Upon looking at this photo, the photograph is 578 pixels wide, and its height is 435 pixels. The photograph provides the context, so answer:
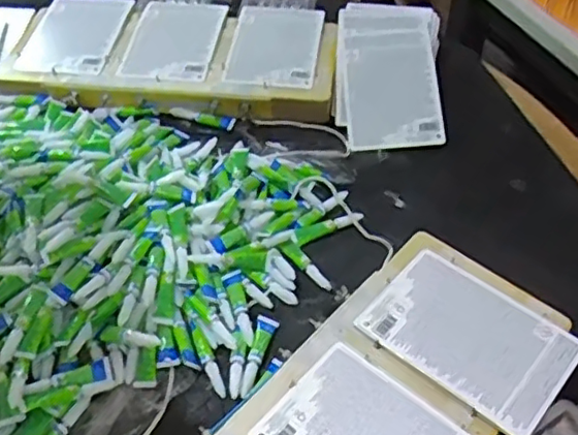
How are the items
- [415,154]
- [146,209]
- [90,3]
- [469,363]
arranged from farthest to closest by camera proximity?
[90,3] → [415,154] → [146,209] → [469,363]

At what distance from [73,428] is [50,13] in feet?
1.985

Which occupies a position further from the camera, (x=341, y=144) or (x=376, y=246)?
(x=341, y=144)

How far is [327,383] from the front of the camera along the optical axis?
54.0 centimetres

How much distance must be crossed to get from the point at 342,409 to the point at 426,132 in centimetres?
38.6

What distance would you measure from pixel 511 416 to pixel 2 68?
74.0 centimetres

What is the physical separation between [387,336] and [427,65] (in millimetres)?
395

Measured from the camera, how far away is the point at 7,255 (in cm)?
64.6

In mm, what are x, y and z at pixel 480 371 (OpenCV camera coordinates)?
(160, 129, 540)

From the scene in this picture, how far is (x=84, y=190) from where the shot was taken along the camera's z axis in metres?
0.666

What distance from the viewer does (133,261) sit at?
0.624 m

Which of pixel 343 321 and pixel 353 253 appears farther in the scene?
pixel 353 253

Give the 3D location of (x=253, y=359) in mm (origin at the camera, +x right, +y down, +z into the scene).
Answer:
(-32, 129, 594)

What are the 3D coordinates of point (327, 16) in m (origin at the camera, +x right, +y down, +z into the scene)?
(0.053, -0.277, 0.900)

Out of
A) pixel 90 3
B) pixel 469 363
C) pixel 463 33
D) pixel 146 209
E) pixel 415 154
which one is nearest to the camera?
pixel 469 363

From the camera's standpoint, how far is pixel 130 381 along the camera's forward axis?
582 mm

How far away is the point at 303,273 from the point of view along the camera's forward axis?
660mm

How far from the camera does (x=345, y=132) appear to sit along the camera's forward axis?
794 millimetres

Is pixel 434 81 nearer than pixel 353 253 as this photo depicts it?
No

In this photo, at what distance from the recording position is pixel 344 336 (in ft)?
1.868

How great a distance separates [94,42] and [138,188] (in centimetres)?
29.7

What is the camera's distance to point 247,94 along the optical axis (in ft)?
2.633

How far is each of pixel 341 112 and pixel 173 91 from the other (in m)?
0.206
